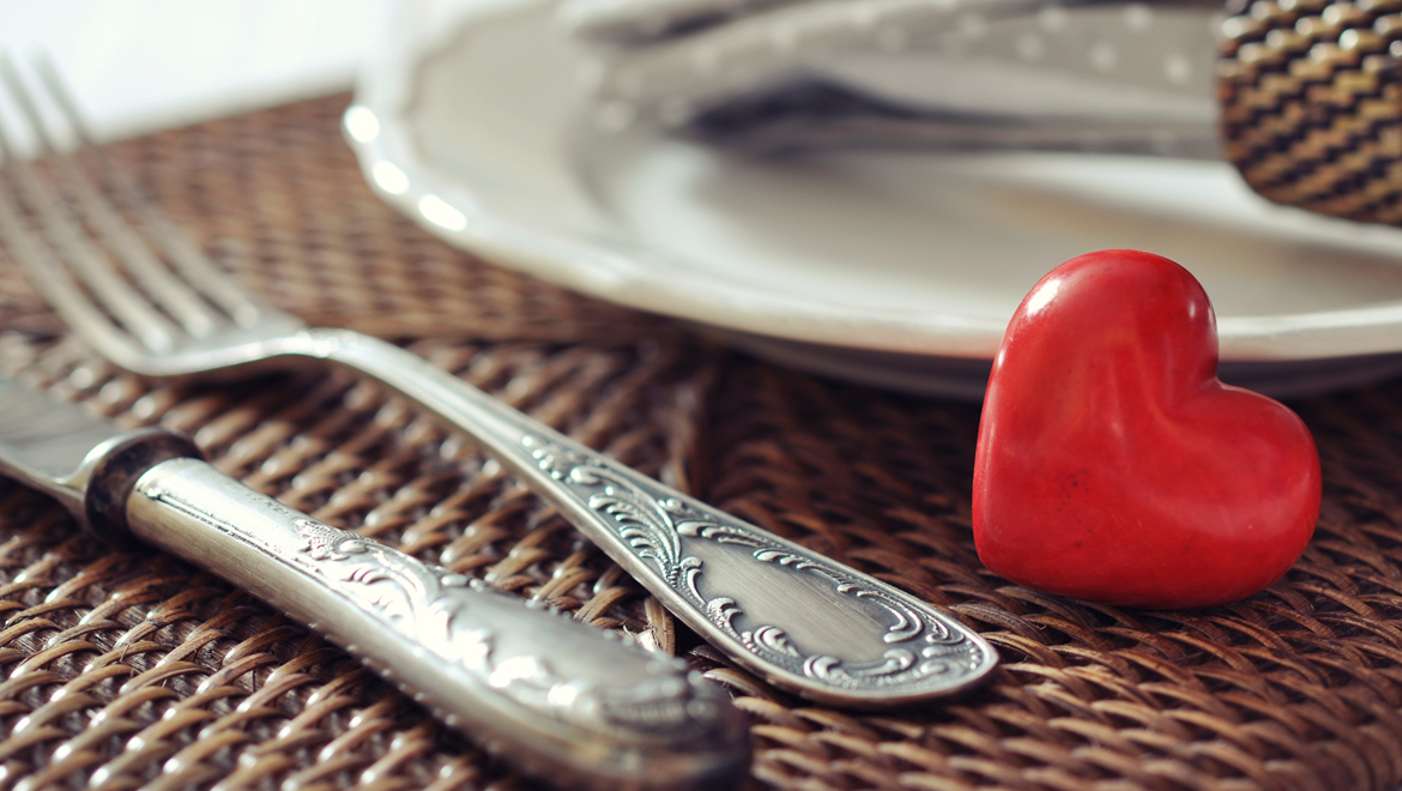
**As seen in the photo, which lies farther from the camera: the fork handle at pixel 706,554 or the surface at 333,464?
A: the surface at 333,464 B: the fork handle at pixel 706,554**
A

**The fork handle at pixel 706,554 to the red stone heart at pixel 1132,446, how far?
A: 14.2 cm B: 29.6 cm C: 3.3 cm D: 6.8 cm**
D

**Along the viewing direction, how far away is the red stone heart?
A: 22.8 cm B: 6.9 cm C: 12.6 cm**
A

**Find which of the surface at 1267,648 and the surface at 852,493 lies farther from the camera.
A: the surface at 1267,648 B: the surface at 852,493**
B

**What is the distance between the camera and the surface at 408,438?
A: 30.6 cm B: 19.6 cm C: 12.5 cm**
A

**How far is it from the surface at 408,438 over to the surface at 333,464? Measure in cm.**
1.8 cm

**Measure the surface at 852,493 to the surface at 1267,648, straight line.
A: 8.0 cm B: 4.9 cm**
A

